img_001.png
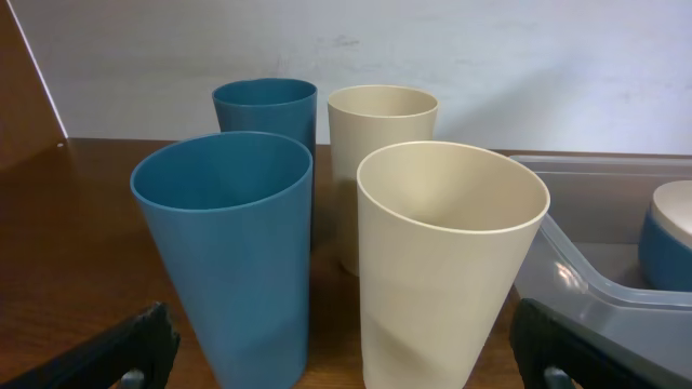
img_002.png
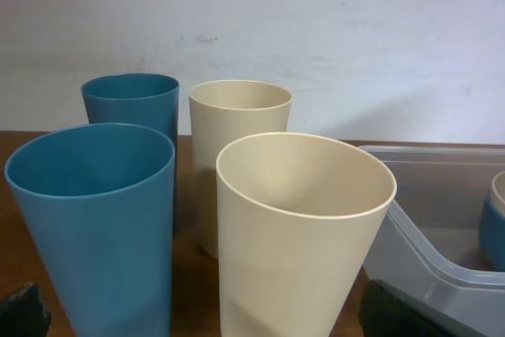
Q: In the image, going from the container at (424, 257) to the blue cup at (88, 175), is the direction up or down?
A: up
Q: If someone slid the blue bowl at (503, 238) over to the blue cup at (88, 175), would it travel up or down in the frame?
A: up
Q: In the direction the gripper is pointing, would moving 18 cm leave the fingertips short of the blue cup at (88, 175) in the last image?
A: nope
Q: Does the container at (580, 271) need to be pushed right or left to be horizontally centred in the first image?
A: left
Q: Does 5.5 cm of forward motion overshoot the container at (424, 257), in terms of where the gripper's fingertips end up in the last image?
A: nope
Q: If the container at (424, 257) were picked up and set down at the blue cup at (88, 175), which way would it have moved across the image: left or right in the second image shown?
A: left
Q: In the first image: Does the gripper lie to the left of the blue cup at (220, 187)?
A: nope
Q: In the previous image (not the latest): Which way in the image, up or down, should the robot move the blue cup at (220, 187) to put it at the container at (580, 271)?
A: down
